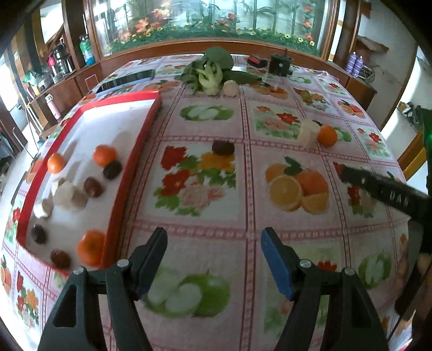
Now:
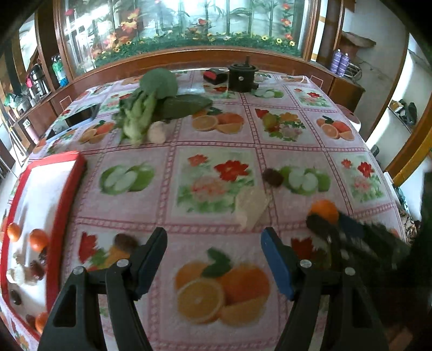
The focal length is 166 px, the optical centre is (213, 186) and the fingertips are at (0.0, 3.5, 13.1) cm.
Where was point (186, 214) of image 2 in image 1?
[265, 135]
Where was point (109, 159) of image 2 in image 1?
[186, 102]
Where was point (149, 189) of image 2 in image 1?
[233, 119]
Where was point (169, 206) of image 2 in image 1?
[251, 130]
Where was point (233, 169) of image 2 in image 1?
[288, 117]
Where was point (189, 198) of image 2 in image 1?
[265, 128]
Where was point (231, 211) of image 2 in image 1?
[294, 139]
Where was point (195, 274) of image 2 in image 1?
[280, 172]
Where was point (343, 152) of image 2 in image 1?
[357, 124]
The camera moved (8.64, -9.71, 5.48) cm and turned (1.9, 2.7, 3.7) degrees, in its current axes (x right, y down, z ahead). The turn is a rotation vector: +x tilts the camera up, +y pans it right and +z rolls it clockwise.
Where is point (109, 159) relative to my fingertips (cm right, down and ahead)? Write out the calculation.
Same point in image 1: (186, 102)
Lens distortion: too large to triangulate
Depth by eye ~ 21.2 cm
Right of the camera ~ -15.6 cm
Down from the camera ~ -3.9 cm
From the fingertips = (right, down, depth) - fingertips = (-15.6, -3.9, 21.2) - (0.0, 3.5, 13.1) = (-15.6, -7.4, 8.1) cm
If I closed now, would that point be between the fingertips? no
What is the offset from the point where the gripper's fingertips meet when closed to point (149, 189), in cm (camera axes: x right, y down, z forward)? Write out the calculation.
Same point in image 1: (233, 119)
Lens distortion: small
With the camera's turn undone = (233, 119) rotated by (-1.9, -2.7, -3.7) degrees = (221, 125)
Disparity in x = 221 - 149 = 72 px
Pixels from centre = 221 - 213 = 8 px
Depth = (focal length * move right - pixels from centre * move ahead) / disparity = (166 * 8.64 - 8 * 5.48) / 72 = (1434.24 - 43.84) / 72 = 1390.4 / 72 = 19.3 cm
Right of the camera ~ -7.8 cm
Down from the camera ~ 0.4 cm
From the fingertips = (right, down, depth) - fingertips = (-7.8, 0.4, 19.3) - (0.0, 3.5, 13.1) = (-7.8, -3.1, 6.2) cm
If I closed now, would that point be between the fingertips? no
